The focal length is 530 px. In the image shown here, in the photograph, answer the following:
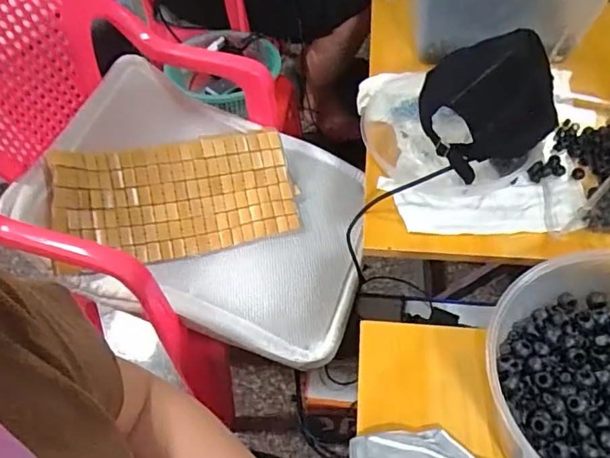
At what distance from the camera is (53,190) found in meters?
0.768

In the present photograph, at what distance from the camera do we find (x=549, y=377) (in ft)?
1.416

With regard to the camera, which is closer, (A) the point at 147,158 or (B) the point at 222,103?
(A) the point at 147,158

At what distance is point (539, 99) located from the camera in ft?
1.948

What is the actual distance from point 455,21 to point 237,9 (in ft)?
1.717

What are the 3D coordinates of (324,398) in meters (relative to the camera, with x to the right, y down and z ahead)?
(0.031, 0.264, 0.828)

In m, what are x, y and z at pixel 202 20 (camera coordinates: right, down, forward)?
(-0.250, -0.510, 1.301)

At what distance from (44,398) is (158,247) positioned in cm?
55.3

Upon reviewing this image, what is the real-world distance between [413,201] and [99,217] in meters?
0.467

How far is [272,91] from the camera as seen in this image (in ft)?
3.640

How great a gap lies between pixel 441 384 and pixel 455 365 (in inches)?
0.87

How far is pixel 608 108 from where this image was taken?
0.781 meters

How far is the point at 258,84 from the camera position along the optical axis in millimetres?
1077

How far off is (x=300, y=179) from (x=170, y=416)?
0.589m

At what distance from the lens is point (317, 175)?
955mm

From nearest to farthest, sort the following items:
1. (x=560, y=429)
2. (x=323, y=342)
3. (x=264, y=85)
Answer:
(x=560, y=429)
(x=323, y=342)
(x=264, y=85)

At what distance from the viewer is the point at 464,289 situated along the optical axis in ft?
3.269

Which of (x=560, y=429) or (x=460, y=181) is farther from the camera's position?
(x=460, y=181)

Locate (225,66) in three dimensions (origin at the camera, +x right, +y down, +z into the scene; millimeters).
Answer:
(-137, -280, 918)

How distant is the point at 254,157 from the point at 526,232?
44.5cm

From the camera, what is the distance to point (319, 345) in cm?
75.1

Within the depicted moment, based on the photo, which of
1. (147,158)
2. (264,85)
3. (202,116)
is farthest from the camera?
(264,85)

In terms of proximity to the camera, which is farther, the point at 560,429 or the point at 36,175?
the point at 36,175
